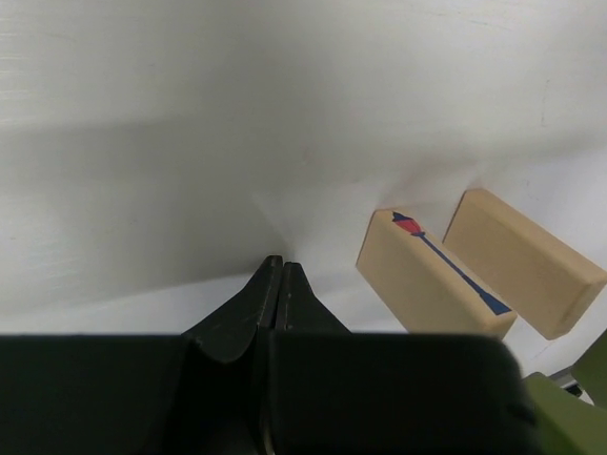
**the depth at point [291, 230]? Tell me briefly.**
The camera is separated from point [291, 230] by 14.6 centimetres.

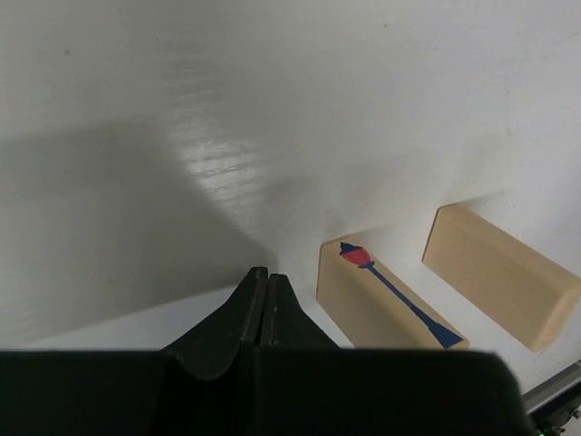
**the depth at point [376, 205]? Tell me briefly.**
The camera is separated from point [376, 205] by 16.6 centimetres.

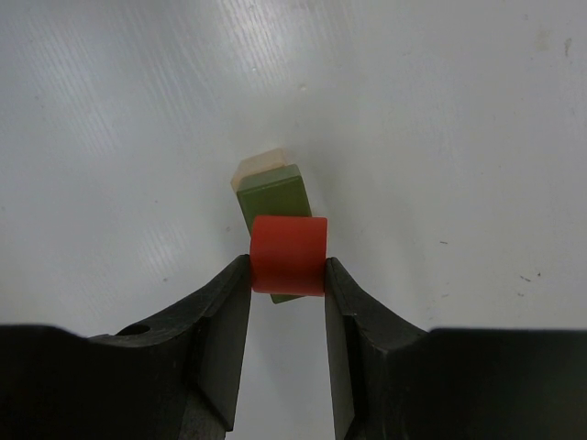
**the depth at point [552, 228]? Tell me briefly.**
The camera is separated from point [552, 228] by 27.5 centimetres.

